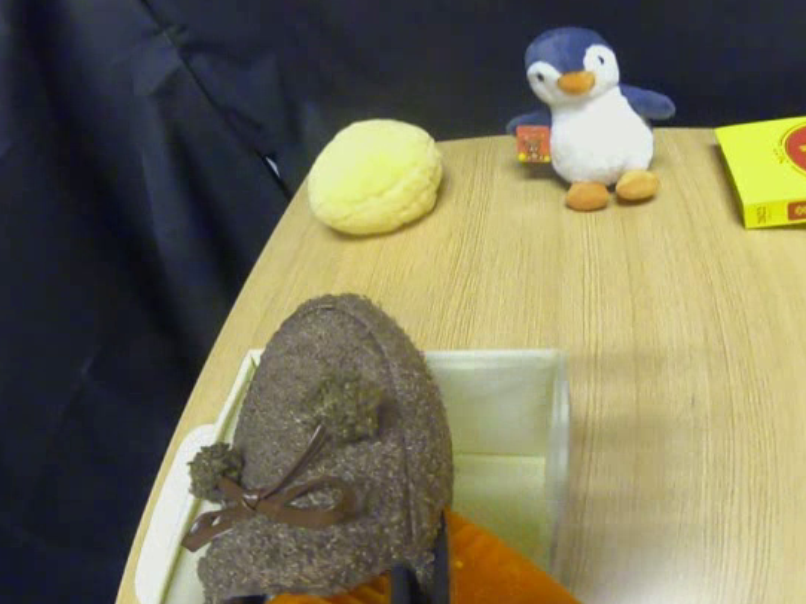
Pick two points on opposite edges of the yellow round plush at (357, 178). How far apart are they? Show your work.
Actual size ≈ 15.7 cm
Endpoints: (307, 178), (442, 178)
Apparent size = 442 - 307 = 135 px
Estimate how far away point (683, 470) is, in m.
0.313
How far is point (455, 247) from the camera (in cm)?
53.1
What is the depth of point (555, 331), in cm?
42.8
